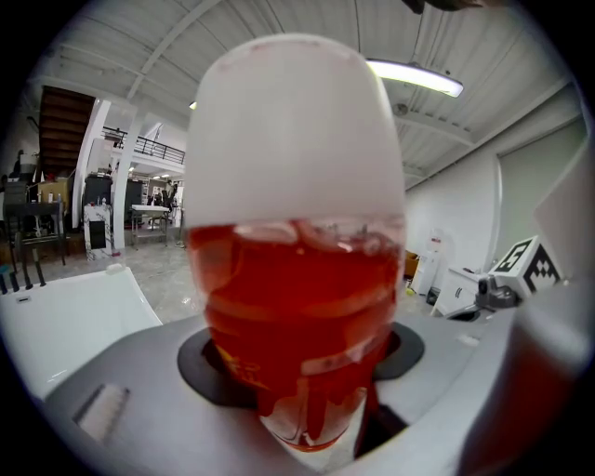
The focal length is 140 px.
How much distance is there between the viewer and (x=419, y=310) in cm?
165.8

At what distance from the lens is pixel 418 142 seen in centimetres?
188.5

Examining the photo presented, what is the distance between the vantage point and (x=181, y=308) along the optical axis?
96.7 cm

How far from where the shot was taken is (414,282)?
7.577 feet

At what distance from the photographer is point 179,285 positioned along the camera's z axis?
4.114 ft

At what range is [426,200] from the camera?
10.249 feet

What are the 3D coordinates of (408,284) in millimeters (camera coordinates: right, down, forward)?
(2208, 1018, 2394)

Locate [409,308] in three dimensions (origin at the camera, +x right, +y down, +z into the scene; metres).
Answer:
(1.682, 1.132, 1.720)

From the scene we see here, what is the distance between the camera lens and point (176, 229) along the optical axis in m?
2.519

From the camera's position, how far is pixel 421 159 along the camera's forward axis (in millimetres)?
2379

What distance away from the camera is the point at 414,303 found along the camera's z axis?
1.851 metres

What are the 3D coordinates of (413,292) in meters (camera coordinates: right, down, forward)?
(2.157, 1.097, 2.176)
